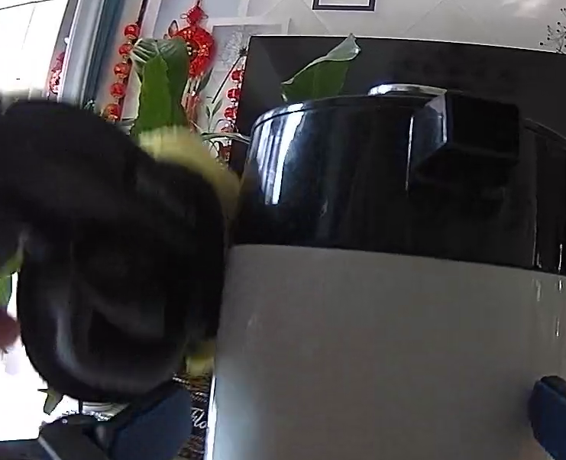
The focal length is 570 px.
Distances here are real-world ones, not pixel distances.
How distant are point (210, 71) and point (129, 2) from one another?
2.472 ft

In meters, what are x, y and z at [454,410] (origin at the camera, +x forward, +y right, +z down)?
(0.108, 0.034, 0.037)

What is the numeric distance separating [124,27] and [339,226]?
10.421ft

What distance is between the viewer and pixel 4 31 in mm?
3495

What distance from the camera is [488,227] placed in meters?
0.11

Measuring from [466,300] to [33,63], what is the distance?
150.84 inches

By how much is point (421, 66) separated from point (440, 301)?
2505 millimetres

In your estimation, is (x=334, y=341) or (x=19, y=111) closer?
(x=334, y=341)

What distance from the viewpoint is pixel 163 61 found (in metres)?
0.62

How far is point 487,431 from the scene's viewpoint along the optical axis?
0.11 metres

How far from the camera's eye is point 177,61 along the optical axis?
2.052 feet

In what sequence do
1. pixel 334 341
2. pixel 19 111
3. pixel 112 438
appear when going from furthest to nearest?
pixel 19 111 → pixel 334 341 → pixel 112 438

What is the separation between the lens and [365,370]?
0.360 ft

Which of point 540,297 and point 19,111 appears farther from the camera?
point 19,111

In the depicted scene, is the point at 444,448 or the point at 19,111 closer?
the point at 444,448

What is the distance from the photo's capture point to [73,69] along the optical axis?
2794mm

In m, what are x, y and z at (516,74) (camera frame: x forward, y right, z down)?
(2.277, 1.003, -0.693)

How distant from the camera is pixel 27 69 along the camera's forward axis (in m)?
3.39

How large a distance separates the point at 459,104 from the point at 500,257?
0.107ft

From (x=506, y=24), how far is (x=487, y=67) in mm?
280

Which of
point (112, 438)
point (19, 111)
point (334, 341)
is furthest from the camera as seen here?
point (19, 111)

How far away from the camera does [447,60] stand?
7.853 feet

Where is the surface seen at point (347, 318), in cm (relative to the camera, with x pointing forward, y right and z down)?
(11.2, 1.3, 1.7)
